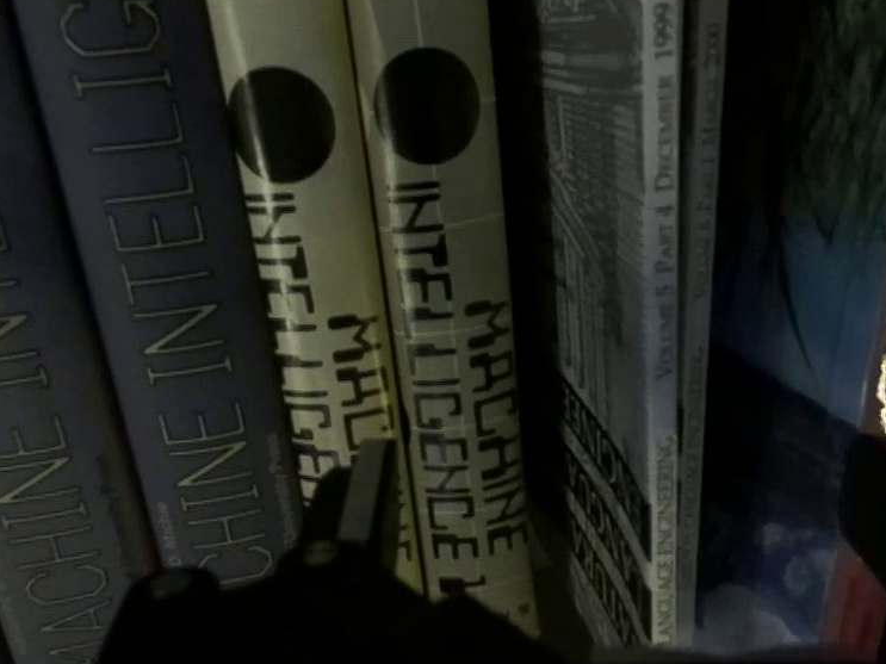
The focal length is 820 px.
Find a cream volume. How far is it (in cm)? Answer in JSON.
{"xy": [444, 240], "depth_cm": 18.2}
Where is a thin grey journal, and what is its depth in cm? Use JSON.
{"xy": [704, 273], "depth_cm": 18.2}
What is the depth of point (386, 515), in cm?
12.6
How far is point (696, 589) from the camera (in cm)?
22.5
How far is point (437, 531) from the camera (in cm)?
21.4
